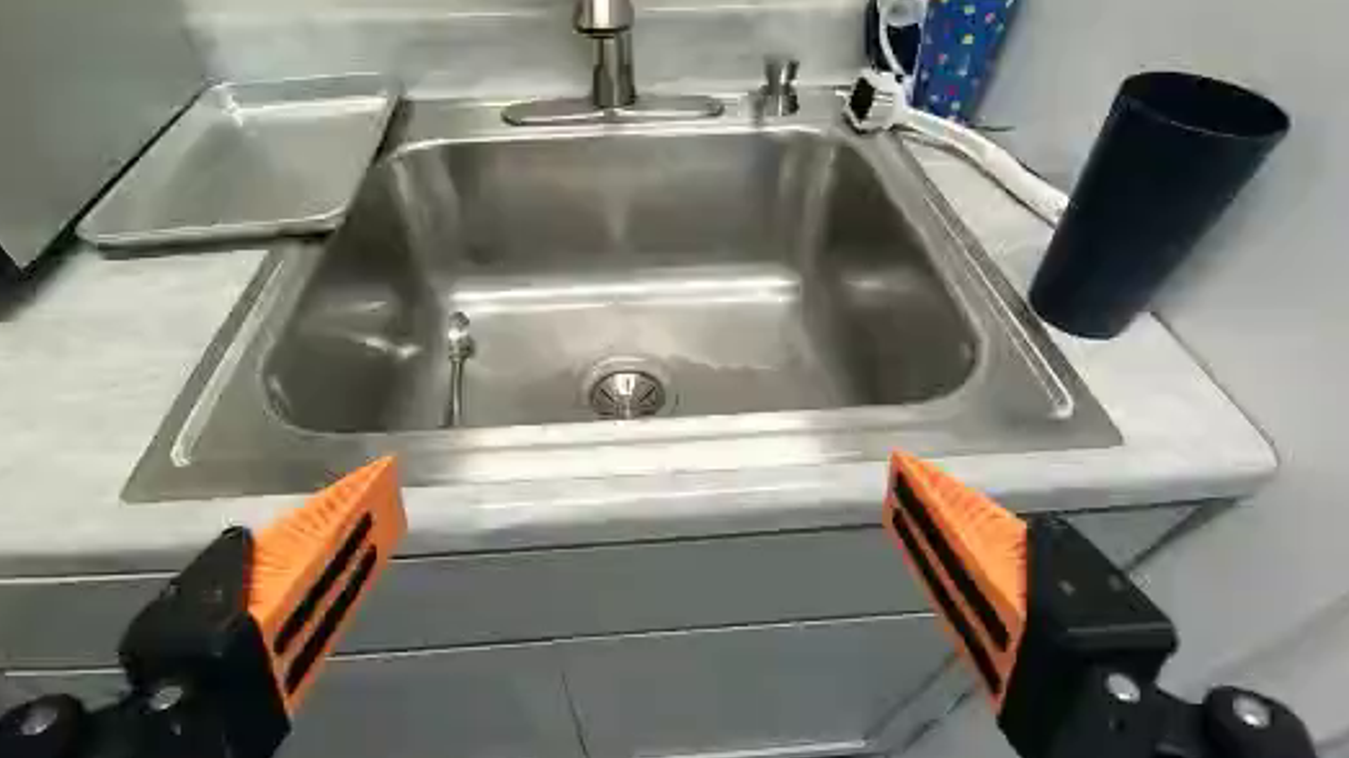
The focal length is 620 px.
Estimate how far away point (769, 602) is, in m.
0.474
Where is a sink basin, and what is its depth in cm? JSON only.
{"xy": [630, 287], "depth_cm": 79.7}
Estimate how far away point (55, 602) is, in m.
0.392
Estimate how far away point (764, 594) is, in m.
0.462
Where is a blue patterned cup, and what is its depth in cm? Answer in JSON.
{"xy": [971, 42], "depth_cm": 61.9}
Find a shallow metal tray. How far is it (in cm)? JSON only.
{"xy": [269, 161], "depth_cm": 64.8}
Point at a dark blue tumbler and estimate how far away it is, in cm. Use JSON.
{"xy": [1156, 204], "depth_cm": 37.2}
